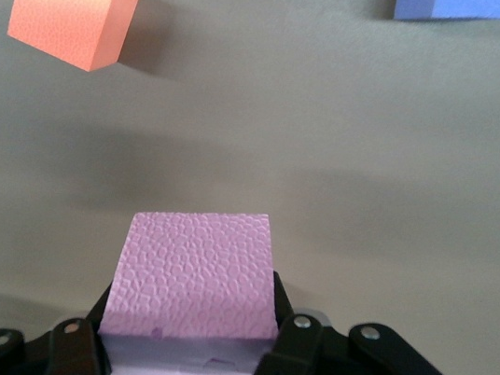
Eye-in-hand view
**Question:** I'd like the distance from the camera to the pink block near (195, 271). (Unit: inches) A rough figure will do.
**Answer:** 5

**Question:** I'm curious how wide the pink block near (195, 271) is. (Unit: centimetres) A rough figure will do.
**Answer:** 5

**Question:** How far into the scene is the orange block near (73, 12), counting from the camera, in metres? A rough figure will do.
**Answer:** 0.23

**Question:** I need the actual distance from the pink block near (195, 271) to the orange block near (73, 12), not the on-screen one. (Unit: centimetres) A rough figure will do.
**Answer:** 19

